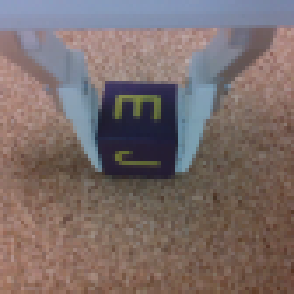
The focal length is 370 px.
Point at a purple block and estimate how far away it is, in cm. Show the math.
Position in the image: (138, 131)
Edge pixels: (99, 129), (176, 129)
Size in the image = 176 - 99 = 77 px
Actual size ≈ 3.5 cm
Distance = focal length * actual size / size in the image = 370 * 3.5 / 77 = 16.8 cm
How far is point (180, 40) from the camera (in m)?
0.24
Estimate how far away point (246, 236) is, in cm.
16.8
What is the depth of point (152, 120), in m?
0.17
